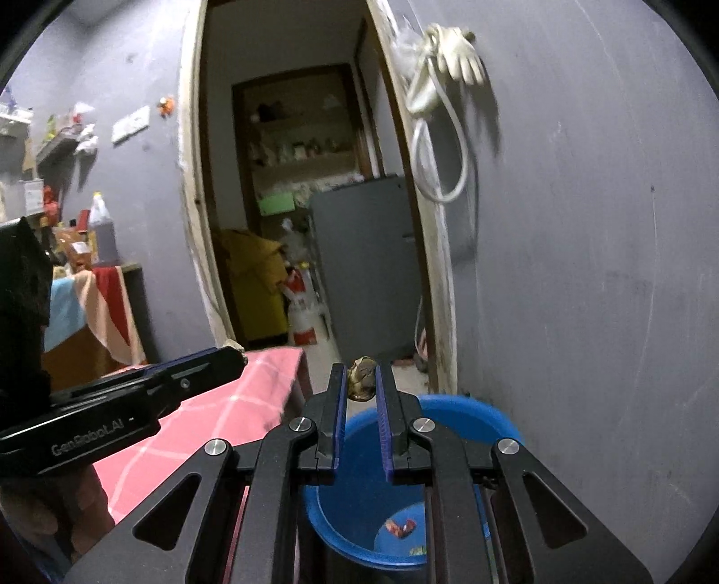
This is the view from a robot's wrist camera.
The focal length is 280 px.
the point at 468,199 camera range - 30.0 in
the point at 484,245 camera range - 29.2 in
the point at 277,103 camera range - 67.4 in
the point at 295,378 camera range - 16.6 in
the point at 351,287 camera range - 46.2 in
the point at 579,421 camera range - 16.3 in
